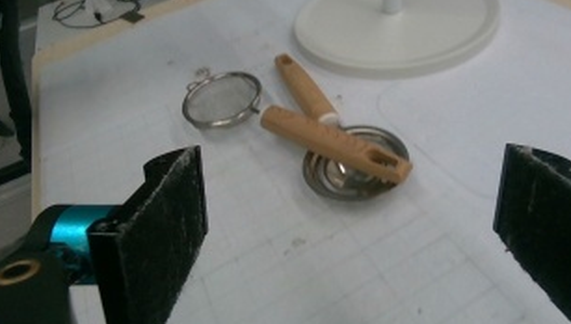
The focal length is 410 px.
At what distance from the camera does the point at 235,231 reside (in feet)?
0.907

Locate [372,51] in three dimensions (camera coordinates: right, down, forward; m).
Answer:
(0.082, -0.103, 0.370)

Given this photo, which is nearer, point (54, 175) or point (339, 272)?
point (339, 272)

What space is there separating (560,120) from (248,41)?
1.024 feet

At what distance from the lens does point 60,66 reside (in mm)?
510

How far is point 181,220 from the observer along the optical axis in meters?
0.087

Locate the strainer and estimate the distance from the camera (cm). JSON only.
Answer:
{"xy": [222, 99], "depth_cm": 37.6}

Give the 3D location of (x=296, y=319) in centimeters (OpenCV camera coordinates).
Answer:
(0.7, 8.7, 22.6)

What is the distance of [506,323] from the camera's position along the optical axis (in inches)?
7.87

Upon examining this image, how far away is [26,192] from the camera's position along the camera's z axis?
4.513 feet

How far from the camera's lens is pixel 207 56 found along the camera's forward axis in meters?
0.447

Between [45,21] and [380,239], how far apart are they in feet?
8.236

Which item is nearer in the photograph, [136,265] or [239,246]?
[136,265]

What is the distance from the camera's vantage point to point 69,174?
1.174 feet

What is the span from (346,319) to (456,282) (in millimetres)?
64

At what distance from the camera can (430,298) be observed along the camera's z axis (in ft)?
0.712

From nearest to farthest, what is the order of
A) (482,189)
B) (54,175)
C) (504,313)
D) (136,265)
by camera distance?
(136,265) < (504,313) < (482,189) < (54,175)

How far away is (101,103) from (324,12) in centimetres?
25.6
